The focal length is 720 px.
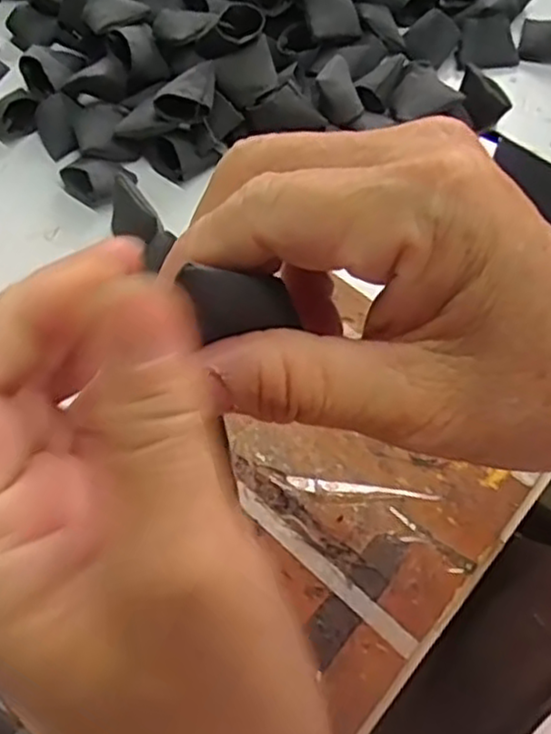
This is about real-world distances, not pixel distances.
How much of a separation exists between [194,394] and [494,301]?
5.8 cm

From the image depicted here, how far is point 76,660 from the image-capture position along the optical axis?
122 mm

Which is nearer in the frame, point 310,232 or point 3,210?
point 310,232

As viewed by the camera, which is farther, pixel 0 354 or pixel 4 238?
pixel 4 238

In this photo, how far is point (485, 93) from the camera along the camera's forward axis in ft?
1.541

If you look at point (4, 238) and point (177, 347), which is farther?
point (4, 238)

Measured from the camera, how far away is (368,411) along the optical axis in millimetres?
151

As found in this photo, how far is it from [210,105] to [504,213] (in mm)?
345

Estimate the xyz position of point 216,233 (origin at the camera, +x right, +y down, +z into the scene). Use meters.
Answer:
(-0.012, -0.028, 0.148)

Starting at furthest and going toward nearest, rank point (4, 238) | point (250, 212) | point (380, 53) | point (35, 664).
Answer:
1. point (380, 53)
2. point (4, 238)
3. point (250, 212)
4. point (35, 664)

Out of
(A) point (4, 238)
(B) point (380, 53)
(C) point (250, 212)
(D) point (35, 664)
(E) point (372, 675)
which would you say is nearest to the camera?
(D) point (35, 664)

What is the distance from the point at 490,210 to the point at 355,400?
4.6 cm

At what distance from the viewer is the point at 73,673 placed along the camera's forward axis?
0.122 metres

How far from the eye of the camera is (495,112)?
474mm

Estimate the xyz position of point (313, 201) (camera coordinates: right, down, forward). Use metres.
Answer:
(0.007, -0.032, 0.138)

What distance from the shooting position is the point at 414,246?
0.134 m

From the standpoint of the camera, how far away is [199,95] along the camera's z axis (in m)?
0.433

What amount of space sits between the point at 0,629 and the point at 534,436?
0.107 m

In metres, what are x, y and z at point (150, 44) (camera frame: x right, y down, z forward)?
(-0.084, -0.219, 0.466)

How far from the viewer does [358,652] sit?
340 millimetres

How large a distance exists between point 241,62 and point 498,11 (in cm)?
20.1

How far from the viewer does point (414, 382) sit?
14.8cm

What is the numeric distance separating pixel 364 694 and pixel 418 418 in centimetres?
22.6
